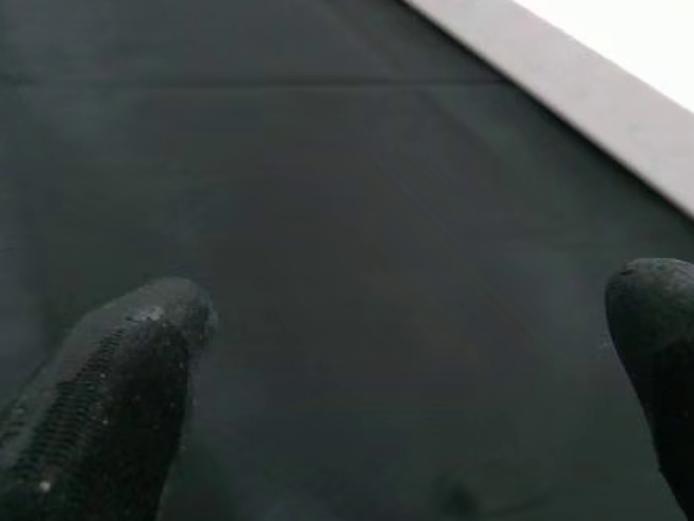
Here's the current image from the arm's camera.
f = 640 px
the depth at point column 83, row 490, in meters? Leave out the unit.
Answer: 0.065
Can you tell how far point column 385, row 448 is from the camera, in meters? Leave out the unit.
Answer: 0.170
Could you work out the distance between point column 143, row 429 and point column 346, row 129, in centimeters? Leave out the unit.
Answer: 22.4
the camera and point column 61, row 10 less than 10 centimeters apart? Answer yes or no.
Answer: no
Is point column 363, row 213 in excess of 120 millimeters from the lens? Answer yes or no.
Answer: yes
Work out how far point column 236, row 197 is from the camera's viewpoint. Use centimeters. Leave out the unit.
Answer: 23.6
